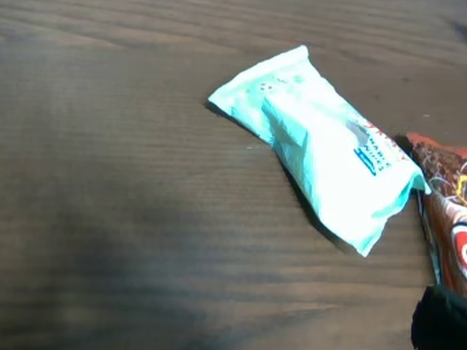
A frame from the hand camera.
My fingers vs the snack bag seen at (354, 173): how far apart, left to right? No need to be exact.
right by 3 in
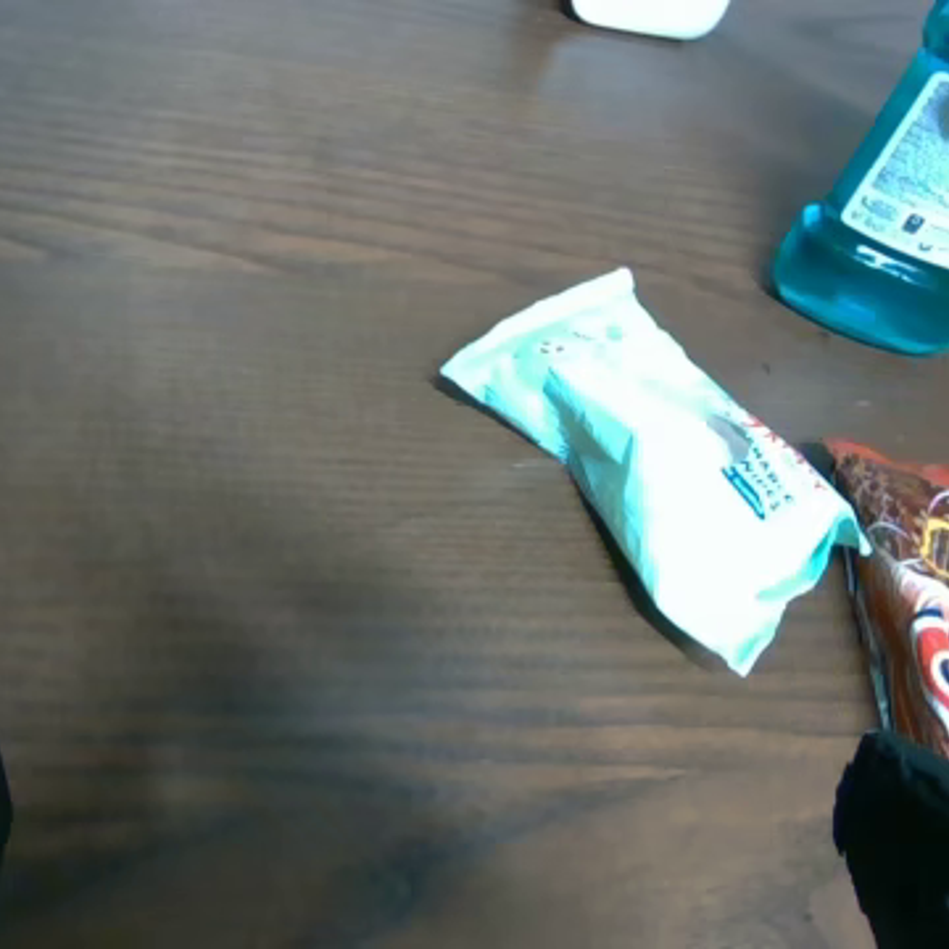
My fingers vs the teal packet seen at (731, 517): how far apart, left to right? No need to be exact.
right by 3 in
